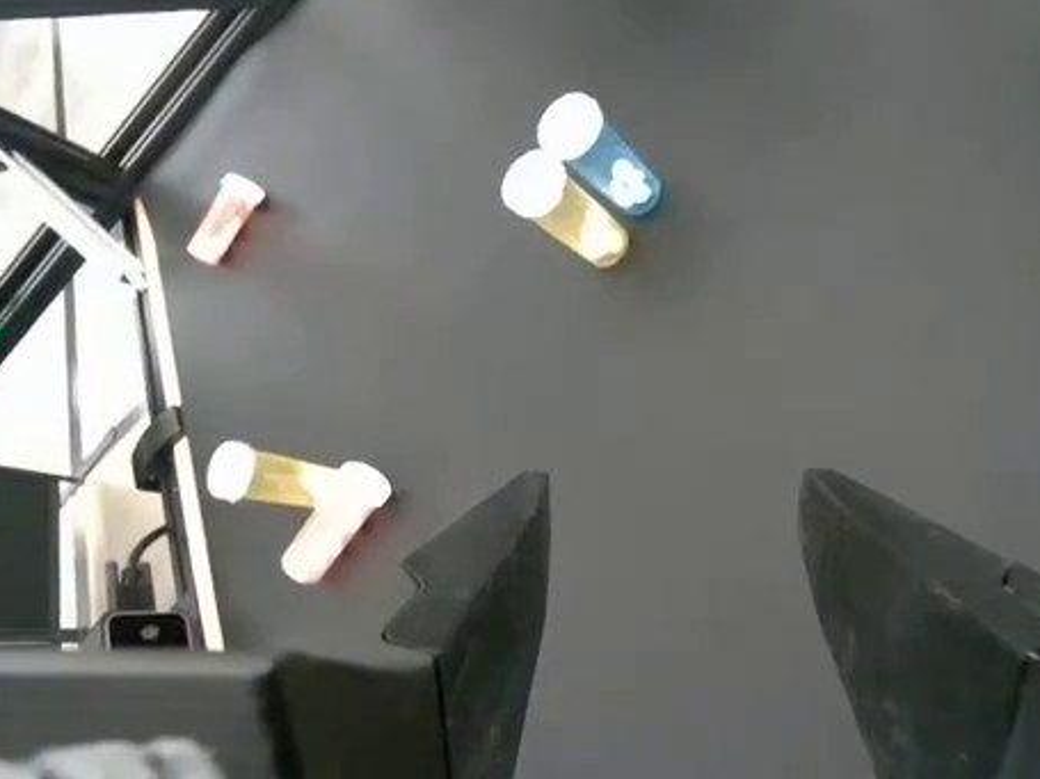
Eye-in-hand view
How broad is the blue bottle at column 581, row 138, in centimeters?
2.3
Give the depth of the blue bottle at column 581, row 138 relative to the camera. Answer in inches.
11.1
